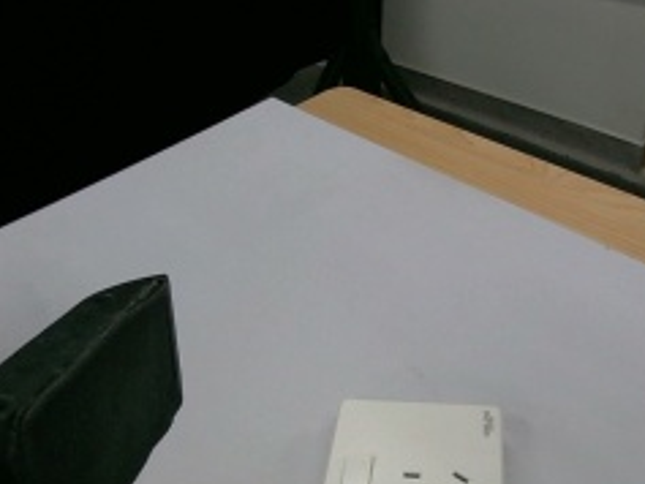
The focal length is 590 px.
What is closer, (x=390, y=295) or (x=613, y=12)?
(x=390, y=295)

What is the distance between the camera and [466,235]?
44.1 centimetres

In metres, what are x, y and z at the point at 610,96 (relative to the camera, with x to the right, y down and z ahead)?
(0.746, -0.379, 1.465)

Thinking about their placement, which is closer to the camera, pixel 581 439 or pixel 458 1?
pixel 581 439

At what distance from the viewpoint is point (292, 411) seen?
344 mm

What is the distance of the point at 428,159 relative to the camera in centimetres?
56.4

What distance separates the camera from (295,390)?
1.165 feet

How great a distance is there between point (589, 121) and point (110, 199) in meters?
1.382

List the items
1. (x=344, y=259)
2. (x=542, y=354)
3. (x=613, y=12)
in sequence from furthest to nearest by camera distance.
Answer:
(x=613, y=12)
(x=344, y=259)
(x=542, y=354)

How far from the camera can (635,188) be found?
146.2cm

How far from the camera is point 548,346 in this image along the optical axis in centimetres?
34.8

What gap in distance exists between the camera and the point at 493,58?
1.667 m

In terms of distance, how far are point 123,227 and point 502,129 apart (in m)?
1.434

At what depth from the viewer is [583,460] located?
0.948ft

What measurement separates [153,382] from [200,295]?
35.4 cm

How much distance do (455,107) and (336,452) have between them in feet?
5.537

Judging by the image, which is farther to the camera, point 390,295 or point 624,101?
point 624,101

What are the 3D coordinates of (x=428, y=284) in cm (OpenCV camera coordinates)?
(7.4, 3.0, 40.8)

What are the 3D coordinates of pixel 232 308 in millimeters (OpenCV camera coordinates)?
(-61, 47, 420)

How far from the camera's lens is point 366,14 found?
1.568m

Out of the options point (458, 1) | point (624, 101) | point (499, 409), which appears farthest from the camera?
point (458, 1)

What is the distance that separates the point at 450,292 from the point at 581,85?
1.338 m

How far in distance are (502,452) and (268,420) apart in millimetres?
135
